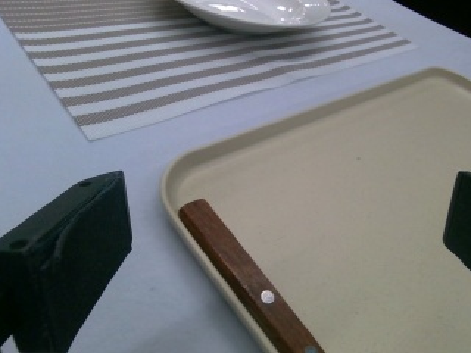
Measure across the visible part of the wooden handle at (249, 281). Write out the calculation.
Actual size ≈ 1.4 cm
Opposite edges: (236, 292), (262, 272)
Size in the image = √((262 − 236)² + (292 − 272)²) = 33 px
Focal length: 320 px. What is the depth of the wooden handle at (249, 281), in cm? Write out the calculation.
Depth = focal length × actual size ÷ size in the image = 320 × 1.4 ÷ 33 = 13.6 cm
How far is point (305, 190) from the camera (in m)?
0.203
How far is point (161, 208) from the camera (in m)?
0.175
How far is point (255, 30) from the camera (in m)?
0.331
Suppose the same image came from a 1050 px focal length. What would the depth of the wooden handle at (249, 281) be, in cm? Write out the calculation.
Depth = focal length × actual size ÷ size in the image = 1050 × 1.4 ÷ 33 = 44.5 cm
